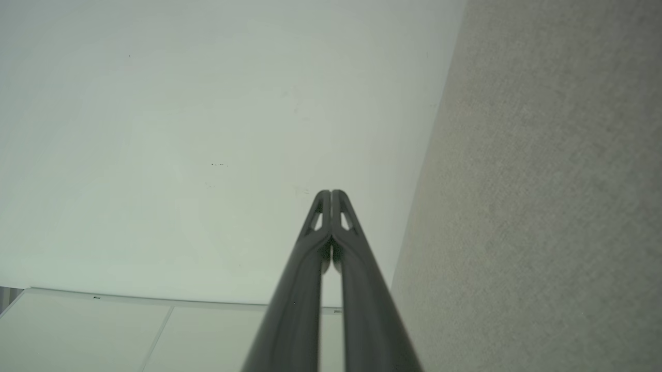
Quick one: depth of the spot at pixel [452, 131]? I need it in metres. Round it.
0.31

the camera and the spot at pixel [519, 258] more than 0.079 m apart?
yep

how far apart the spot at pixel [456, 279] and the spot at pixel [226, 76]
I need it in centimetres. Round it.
59

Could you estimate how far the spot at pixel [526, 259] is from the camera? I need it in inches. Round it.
7

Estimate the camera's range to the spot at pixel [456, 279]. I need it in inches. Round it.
11

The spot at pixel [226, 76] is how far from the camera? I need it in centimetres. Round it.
57

